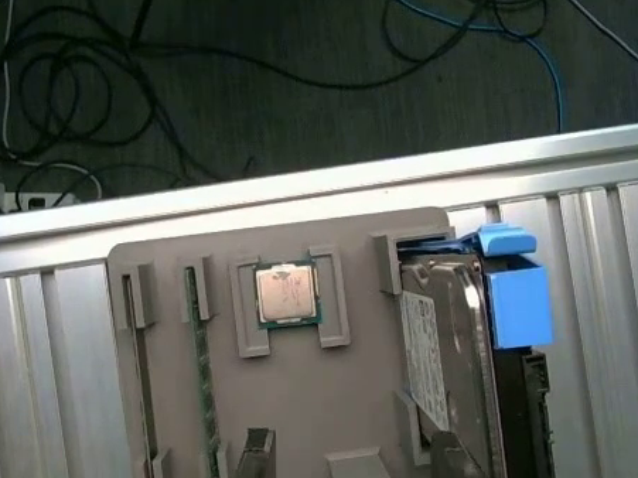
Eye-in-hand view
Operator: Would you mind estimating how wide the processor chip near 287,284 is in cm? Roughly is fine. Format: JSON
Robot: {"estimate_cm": 4}
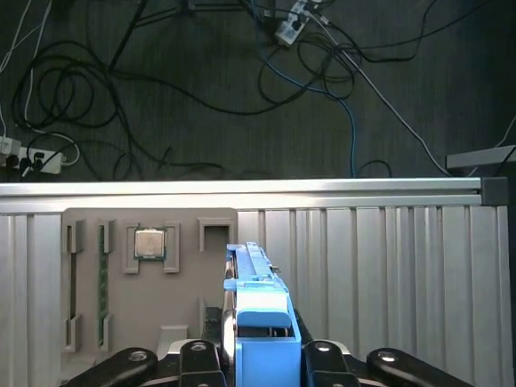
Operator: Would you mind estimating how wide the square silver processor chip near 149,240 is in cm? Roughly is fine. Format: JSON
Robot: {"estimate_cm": 3}
